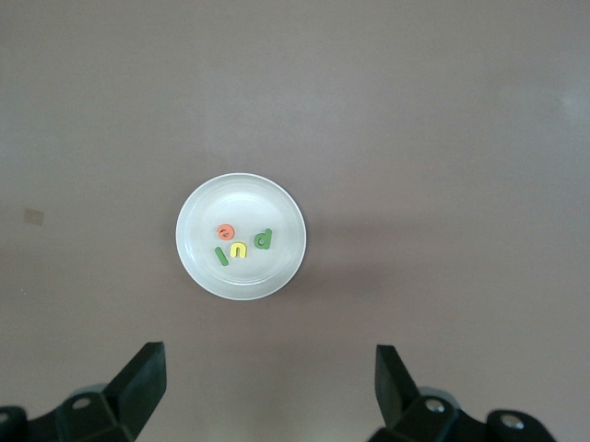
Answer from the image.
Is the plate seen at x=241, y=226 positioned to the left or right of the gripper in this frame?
left

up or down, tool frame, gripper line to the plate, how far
up by 8 millimetres

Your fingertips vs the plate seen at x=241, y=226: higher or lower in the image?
lower

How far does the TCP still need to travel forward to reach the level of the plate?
400 millimetres

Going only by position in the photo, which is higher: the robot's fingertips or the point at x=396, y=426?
the robot's fingertips

